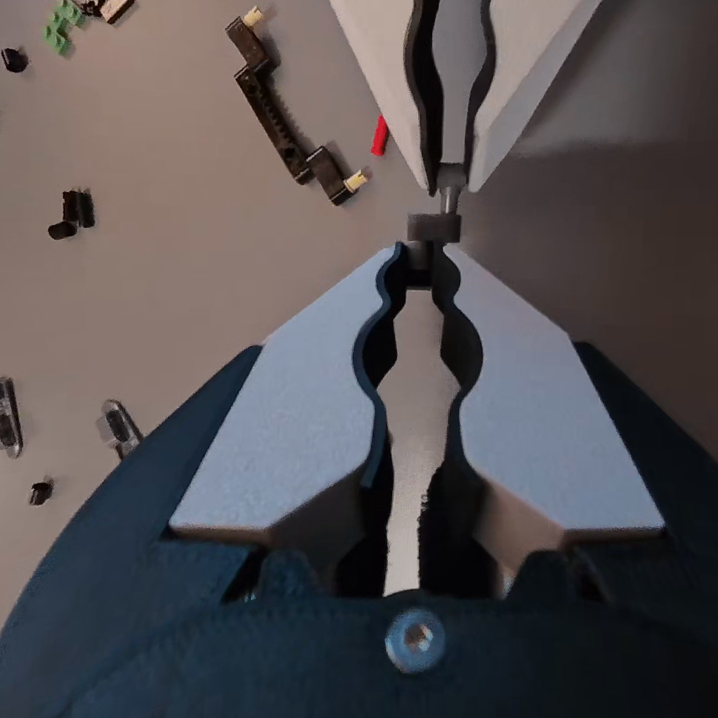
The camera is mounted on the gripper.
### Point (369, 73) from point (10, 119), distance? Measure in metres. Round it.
Approximately 0.24 m

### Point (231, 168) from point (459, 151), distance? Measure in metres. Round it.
Approximately 0.10 m

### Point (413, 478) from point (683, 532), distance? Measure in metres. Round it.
Approximately 0.14 m

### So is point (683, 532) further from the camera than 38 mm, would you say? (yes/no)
Yes

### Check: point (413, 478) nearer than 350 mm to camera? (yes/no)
Yes

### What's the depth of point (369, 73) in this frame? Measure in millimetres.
Approximately 109 mm

